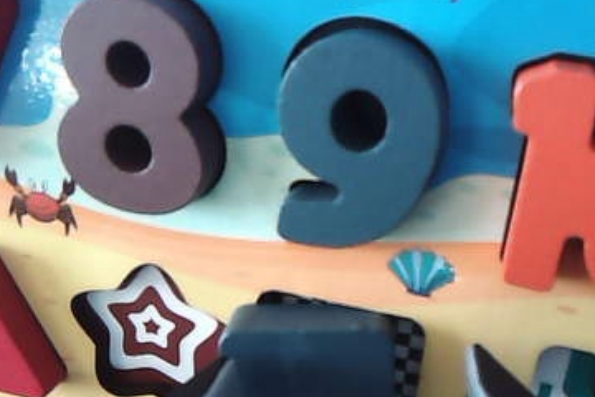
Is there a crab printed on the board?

Yes, there's a crab on the left side.

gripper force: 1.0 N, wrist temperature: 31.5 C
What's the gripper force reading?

1.0 N

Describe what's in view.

Chunky number pieces, including an 8 and a 9, sit on a beach-themed board with a star piece and a dark blue object below them.

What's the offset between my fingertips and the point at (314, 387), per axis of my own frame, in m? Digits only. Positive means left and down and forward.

0.007, 0.004, 0.002

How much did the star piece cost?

Can't tell from a photo.

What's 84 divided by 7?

12

